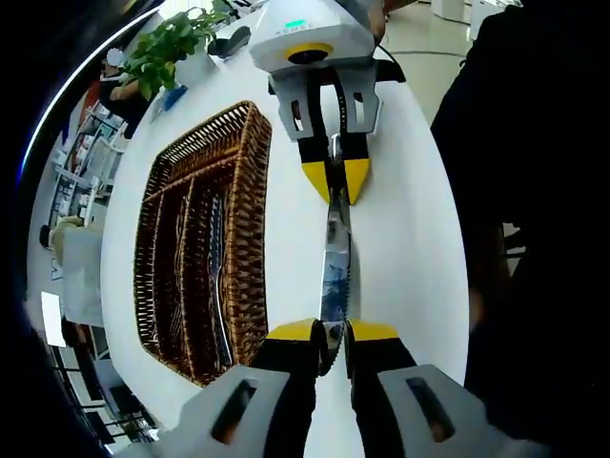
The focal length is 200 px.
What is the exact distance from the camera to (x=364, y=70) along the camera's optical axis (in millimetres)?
107

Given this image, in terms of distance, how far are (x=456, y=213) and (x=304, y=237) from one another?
15.1 centimetres

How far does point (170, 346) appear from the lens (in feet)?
0.648

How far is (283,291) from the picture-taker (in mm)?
192

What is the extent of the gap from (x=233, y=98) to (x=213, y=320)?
391 millimetres

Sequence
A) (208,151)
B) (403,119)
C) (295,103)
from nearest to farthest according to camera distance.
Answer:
1. (295,103)
2. (403,119)
3. (208,151)

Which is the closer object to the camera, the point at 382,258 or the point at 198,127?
the point at 382,258

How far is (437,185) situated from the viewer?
0.564ft

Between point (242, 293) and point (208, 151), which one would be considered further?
point (208, 151)

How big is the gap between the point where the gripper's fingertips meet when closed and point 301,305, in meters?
0.065

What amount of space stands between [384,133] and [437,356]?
236 millimetres

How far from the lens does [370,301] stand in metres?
0.168

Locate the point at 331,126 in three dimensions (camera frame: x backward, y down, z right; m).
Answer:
(-0.220, -0.131, 0.009)

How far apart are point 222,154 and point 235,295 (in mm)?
212

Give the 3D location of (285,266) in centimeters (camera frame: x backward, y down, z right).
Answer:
(-19.6, 3.2, -3.8)

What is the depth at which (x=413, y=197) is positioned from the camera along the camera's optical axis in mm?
177

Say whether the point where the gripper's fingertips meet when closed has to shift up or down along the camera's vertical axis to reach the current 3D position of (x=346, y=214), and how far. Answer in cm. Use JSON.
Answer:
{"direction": "up", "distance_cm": 7.0}

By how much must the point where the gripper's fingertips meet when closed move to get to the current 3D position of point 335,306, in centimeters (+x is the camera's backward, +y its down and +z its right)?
(-2.2, 0.4, 1.2)

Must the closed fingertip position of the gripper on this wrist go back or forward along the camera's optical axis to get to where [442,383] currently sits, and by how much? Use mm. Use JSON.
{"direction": "back", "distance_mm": 80}

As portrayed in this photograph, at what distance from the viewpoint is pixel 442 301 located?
149 millimetres

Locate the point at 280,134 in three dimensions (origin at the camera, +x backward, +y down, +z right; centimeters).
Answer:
(-23.9, -13.3, -5.7)

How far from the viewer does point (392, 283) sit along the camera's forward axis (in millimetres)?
166

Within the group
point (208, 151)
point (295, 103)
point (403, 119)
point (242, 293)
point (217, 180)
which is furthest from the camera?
point (208, 151)

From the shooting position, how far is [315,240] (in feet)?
0.635

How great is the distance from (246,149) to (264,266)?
0.418 ft

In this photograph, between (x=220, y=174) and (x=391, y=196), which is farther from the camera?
(x=220, y=174)

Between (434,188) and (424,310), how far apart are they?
0.115 m
